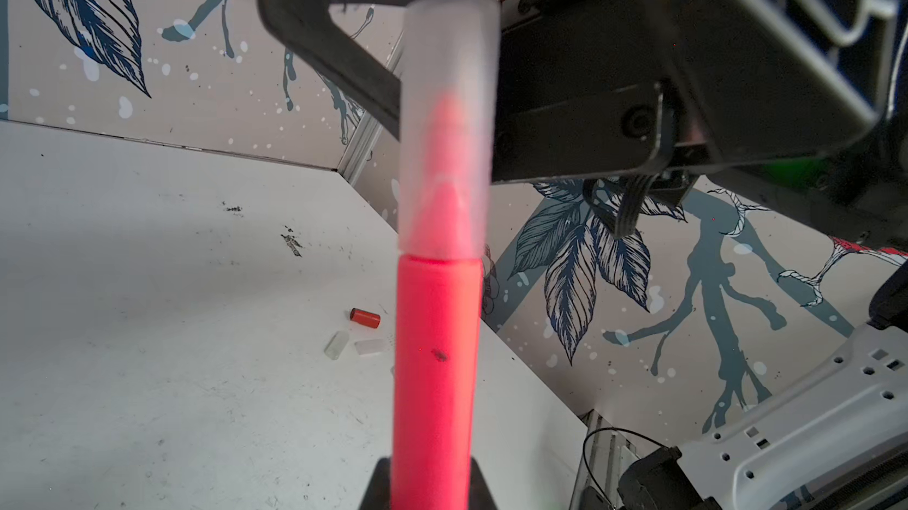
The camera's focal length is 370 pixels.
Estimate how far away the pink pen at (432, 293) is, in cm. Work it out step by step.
Actual span ≈ 1.4 cm
Opposite edges: (397, 292), (480, 296)
Span in pixels = √((480 − 397)² + (296 − 292)²) = 83 px
Depth = focal length × actual span ÷ span in pixels = 370 × 1.4 ÷ 83 = 6.2 cm
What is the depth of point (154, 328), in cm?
32.6
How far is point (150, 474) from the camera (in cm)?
24.8
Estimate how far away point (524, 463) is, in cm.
46.7
